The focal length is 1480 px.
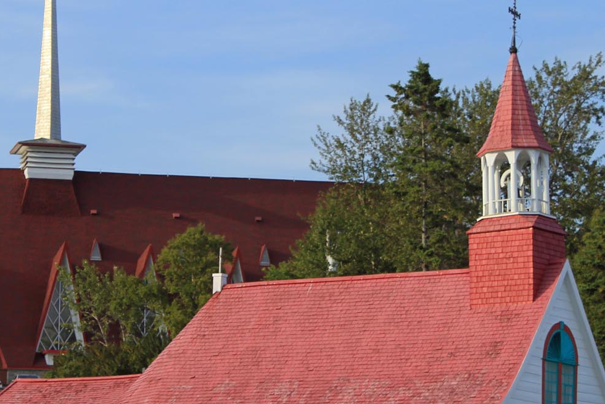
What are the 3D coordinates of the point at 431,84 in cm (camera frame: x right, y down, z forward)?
(490, -444, 5682)

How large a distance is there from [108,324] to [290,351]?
30.1 m

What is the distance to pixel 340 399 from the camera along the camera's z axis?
110 ft

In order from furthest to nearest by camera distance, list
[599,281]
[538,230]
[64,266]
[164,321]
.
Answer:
[64,266], [164,321], [599,281], [538,230]

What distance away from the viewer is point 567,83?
207 ft

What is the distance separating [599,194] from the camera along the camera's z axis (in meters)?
62.2

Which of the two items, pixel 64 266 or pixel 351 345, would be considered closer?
pixel 351 345

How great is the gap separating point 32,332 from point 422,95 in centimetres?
2648

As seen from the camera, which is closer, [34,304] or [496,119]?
[496,119]

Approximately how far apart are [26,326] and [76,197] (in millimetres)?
8692

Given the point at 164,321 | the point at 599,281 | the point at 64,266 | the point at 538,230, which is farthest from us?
the point at 64,266

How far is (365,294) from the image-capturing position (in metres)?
36.8

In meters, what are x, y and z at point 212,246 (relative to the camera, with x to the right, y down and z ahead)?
(-3.71, 1.84, 60.76)

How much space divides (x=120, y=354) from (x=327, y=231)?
10.5 metres

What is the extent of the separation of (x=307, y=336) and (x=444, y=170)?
66.8ft

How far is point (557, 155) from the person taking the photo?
205 ft

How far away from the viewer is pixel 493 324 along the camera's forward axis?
34.3m

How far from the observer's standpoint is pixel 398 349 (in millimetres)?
34611

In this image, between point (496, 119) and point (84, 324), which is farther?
point (84, 324)

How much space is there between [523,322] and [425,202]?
71.7ft

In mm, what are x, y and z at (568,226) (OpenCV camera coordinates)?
(10956, 1016, 61303)

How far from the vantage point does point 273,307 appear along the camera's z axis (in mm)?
37414

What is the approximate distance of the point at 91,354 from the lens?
178 feet
